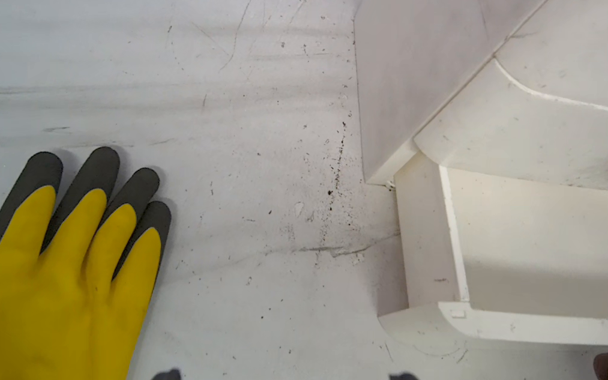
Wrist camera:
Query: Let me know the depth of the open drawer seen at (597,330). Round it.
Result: Somewhere near 0.24 m.
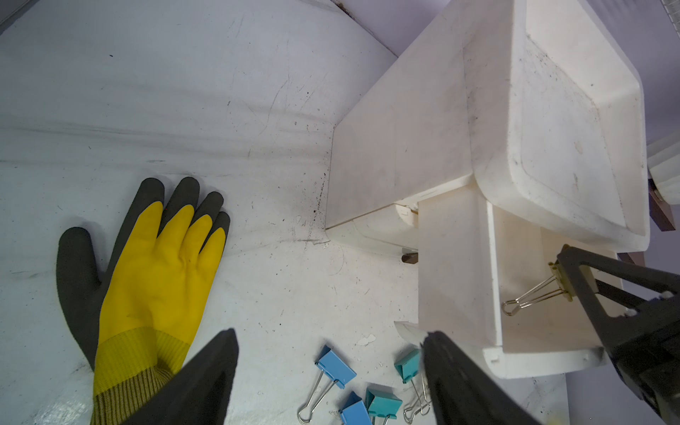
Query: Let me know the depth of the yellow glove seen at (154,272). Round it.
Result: Somewhere near 0.23 m.
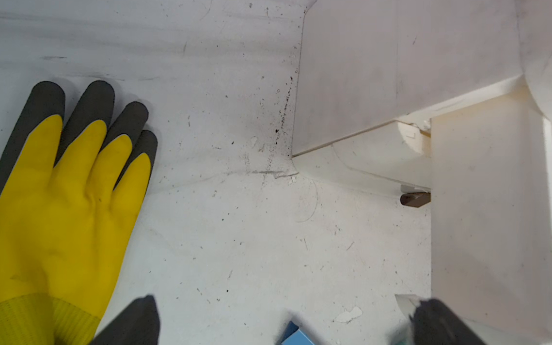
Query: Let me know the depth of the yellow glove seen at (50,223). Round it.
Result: Somewhere near 0.24 m.
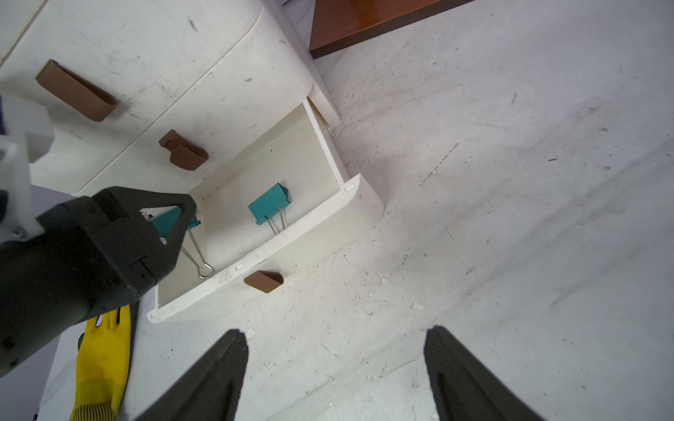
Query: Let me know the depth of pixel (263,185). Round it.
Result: Somewhere near 0.34 m.
